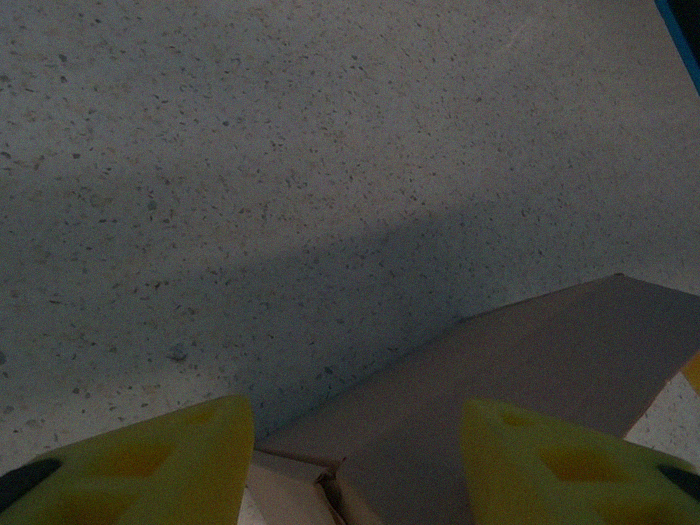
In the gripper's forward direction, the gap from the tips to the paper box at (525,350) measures 5 centimetres.
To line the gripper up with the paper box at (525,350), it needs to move 6 centimetres right.
